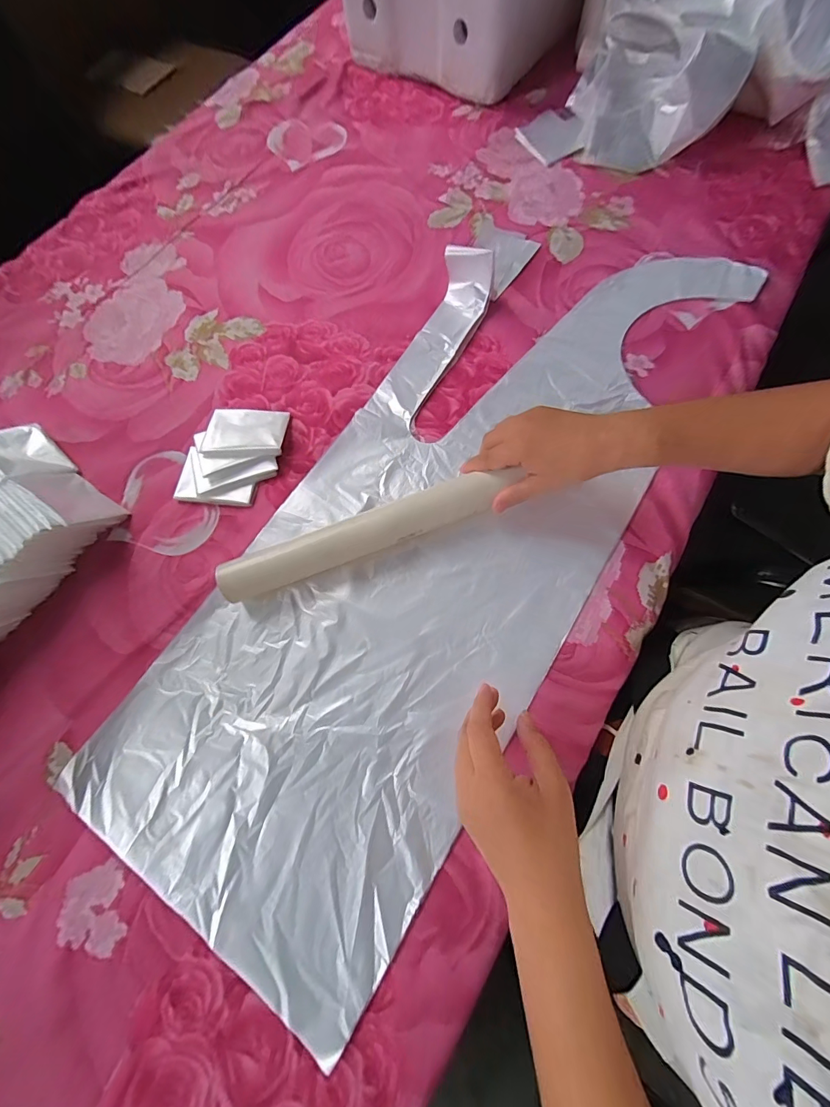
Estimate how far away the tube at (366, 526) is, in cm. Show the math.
Opposite edges: (218, 588), (519, 477)
Physical size ≈ 30.6 cm
Size in the image = √((519 - 218)² + (588 - 477)²) = 321 px
Focal length ≈ 400 px
Distance = focal length × physical size / size in the image = 400 × 30.6 / 321 = 38.1 cm
